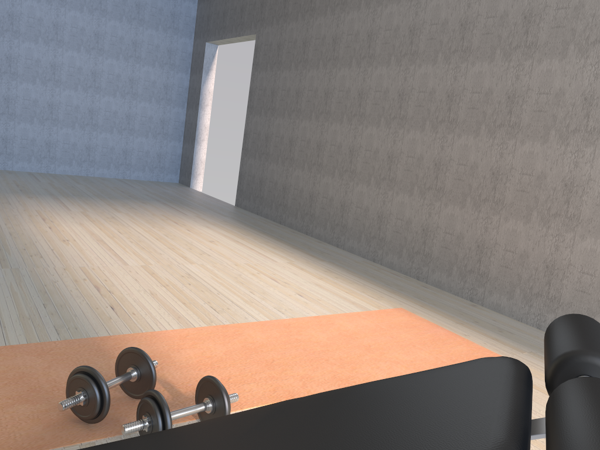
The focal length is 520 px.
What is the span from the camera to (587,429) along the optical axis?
40 cm

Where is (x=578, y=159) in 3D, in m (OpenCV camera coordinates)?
(1.61, -0.38, 3.00)

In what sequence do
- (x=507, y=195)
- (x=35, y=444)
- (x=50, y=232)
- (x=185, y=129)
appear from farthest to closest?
(x=185, y=129) → (x=50, y=232) → (x=507, y=195) → (x=35, y=444)

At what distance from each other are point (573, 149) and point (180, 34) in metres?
6.02

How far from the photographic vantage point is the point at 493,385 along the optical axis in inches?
24.2

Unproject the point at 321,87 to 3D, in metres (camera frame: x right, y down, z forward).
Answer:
(0.21, -1.34, 5.04)

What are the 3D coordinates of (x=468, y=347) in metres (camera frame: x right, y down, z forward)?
(0.87, 0.63, 2.69)

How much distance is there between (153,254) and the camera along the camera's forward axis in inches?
142

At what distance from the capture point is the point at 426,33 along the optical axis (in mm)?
3965

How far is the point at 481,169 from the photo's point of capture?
139 inches

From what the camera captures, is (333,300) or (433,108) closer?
(333,300)

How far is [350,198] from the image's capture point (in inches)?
183

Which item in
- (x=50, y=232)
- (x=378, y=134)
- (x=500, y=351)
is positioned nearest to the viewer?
(x=500, y=351)

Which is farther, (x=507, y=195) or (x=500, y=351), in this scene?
(x=507, y=195)

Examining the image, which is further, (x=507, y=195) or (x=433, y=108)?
(x=433, y=108)

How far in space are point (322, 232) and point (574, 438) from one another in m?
4.57

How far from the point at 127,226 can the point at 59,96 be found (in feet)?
11.1

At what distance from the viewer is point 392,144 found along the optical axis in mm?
4231

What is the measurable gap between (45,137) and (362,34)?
14.8 feet

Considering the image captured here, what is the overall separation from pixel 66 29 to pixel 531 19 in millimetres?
5733

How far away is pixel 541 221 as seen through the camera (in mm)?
3179

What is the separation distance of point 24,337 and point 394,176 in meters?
2.96

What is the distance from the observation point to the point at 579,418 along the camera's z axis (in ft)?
1.40
